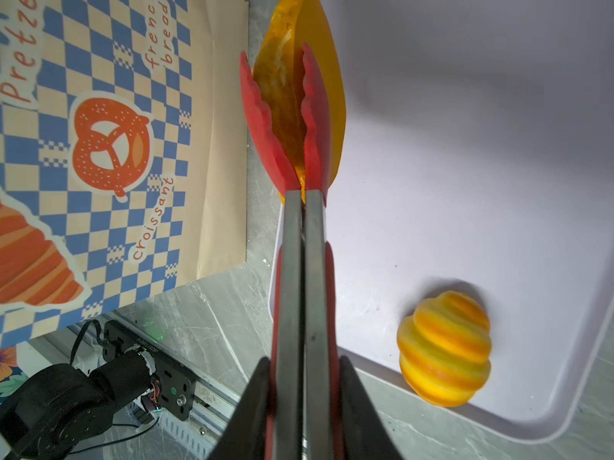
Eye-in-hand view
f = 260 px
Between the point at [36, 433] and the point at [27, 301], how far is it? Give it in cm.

About 23.8 centimetres.

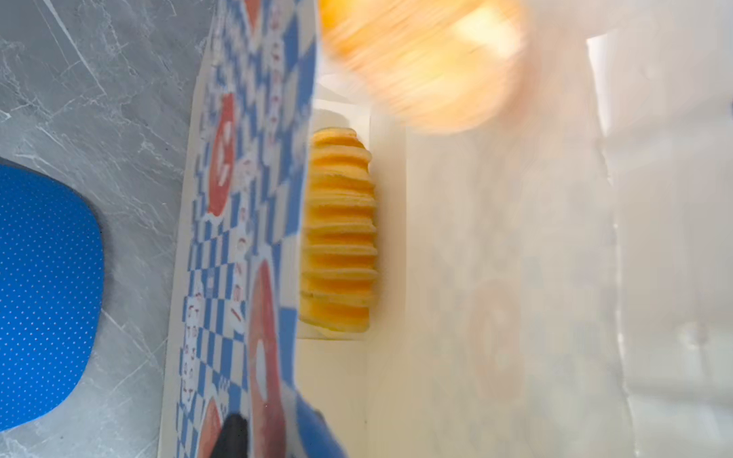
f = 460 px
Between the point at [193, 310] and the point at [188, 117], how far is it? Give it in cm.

About 21.9 centimetres.

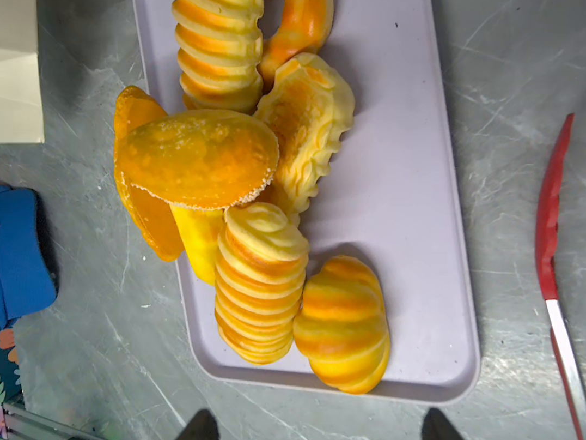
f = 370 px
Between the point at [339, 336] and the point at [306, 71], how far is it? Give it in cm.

About 16.3 centimetres.

